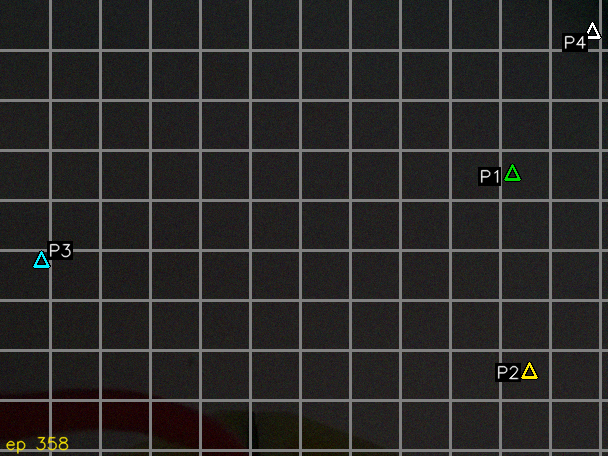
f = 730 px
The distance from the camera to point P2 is 0.20 m.
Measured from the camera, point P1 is 0.23 m away.
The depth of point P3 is 0.16 m.
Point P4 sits 0.27 m from the camera.
